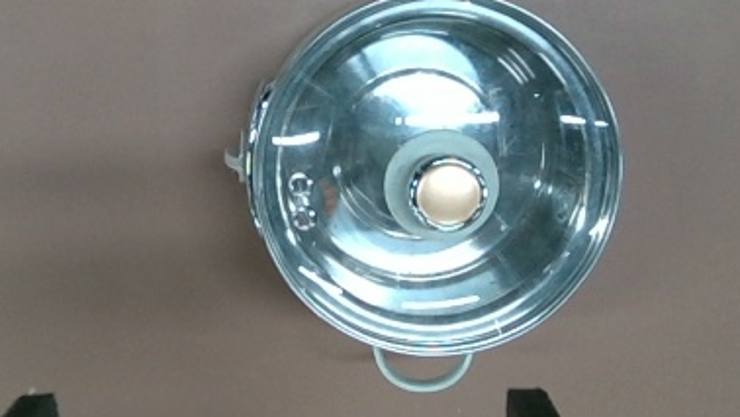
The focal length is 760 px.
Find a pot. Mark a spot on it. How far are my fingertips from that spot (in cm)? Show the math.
Where the fingertips would meet: pixel (283, 404), depth ~ 16.4 cm
Pot: pixel (431, 183), depth ~ 44.4 cm
Ahead = object depth - fingertip depth = 44.4 - 16.4 = 28.0 cm
Right of the fingertips ~ 6.8 cm
Down from the fingertips ~ -2.8 cm
Distance = sqrt(ahead**2 + right**2 + down**2) = sqrt(28.0**2 + 6.8**2 + (-2.8)**2) = 28.9 cm
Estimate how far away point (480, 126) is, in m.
0.596
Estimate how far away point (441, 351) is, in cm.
50.1
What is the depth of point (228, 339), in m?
0.641
